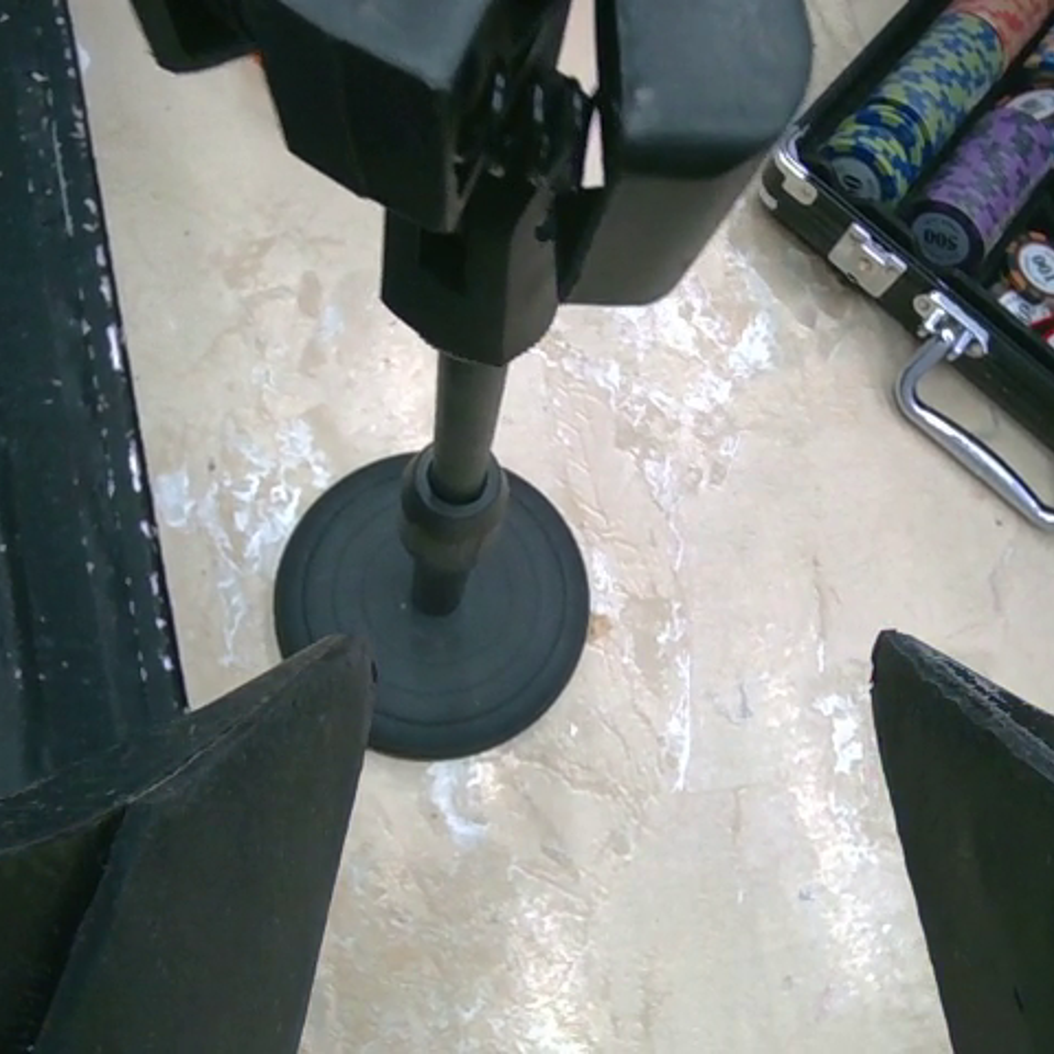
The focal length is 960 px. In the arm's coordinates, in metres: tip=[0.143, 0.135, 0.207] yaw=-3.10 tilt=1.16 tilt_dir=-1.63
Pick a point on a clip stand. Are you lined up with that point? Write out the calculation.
Clip stand: at (464, 615)
Where the gripper would land if it went straight down: (495, 797)
Offset right in the image: about -0.016 m
Offset up in the image: about 0.059 m
Image right, in the arm's axes = (cos(yaw), sin(yaw)) = (cos(-3.10), sin(-3.10)) = (-0.999, -0.042)
Image up, in the arm's axes = (-sin(yaw), cos(yaw)) = (0.042, -0.999)
Move = offset right * image right + offset up * image up = -0.016 * (-0.999, -0.042) + 0.059 * (0.042, -0.999) = (0.018, -0.058) m
Goal = tip + move = (0.143, 0.135) + (0.018, -0.058) = (0.161, 0.077) m
Distance to move = sqrt(0.018^2 + (-0.058)^2) = 0.061 m
Lined up (within 0.02 m)? 0.061 >= 0.02, so no
